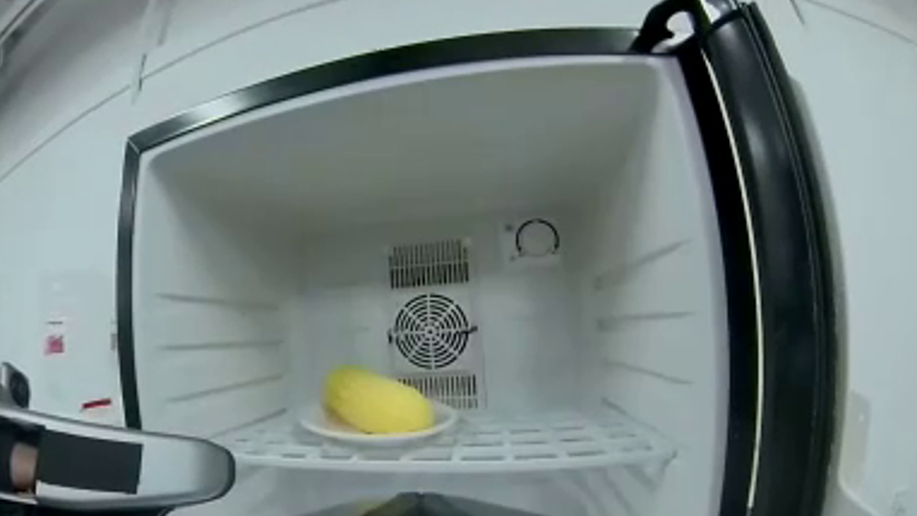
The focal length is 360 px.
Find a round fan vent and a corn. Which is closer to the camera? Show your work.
Round fan vent: pixel (430, 327), depth ≈ 39.4 cm
Corn: pixel (373, 404), depth ≈ 26.7 cm
Depths: 26.7 < 39.4
Answer: corn
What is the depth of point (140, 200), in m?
0.227
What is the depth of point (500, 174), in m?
0.306
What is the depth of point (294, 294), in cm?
42.5
